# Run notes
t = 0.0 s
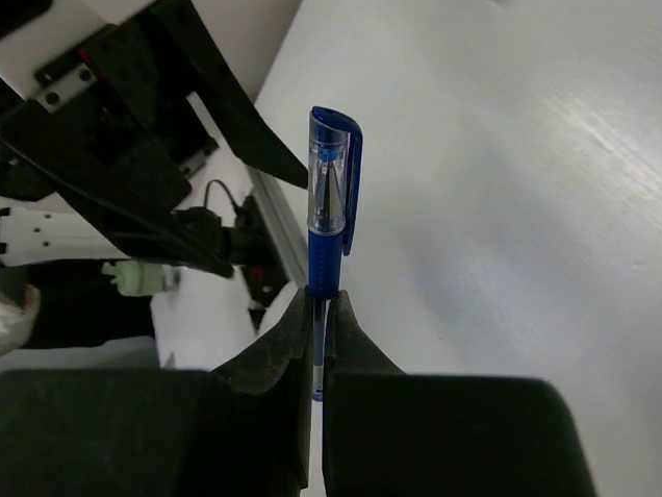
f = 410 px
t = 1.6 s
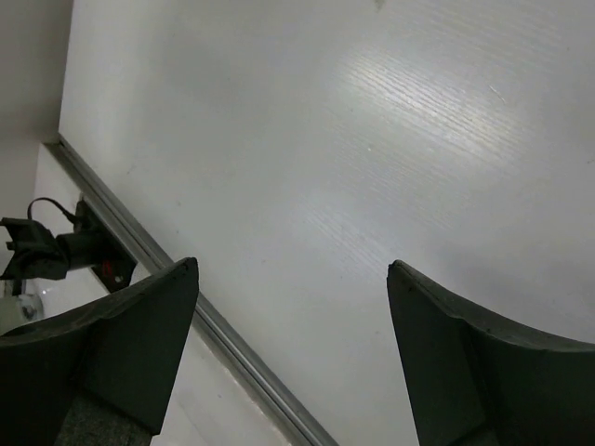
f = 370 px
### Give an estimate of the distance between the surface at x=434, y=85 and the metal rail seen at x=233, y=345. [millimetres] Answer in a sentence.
Measured in 3D, the distance from the surface at x=434, y=85 to the metal rail seen at x=233, y=345 is 368 mm.

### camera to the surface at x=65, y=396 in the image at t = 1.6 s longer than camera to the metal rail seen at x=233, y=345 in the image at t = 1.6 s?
No

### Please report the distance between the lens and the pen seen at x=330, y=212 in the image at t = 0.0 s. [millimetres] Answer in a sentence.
From the lens, the pen seen at x=330, y=212 in the image at t = 0.0 s is about 110 mm away.

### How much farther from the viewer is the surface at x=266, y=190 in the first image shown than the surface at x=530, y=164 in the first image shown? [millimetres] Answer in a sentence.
The depth of the surface at x=266, y=190 in the first image shown minus the depth of the surface at x=530, y=164 in the first image shown comes out to 352 mm.

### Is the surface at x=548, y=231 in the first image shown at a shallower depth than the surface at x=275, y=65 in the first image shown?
Yes

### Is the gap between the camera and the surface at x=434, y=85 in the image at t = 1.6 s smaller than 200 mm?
No

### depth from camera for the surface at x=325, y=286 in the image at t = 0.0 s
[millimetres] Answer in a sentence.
The surface at x=325, y=286 in the image at t = 0.0 s sits 129 mm from the camera.

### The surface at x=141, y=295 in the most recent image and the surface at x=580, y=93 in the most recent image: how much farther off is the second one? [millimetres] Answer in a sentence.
The camera's distance to the surface at x=580, y=93 in the most recent image is greater than its distance to the surface at x=141, y=295 in the most recent image by 124 mm.

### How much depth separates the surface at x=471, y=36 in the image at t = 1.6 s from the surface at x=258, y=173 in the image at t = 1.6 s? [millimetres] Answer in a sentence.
The depth gap between the surface at x=471, y=36 in the image at t = 1.6 s and the farther surface at x=258, y=173 in the image at t = 1.6 s is 138 mm.

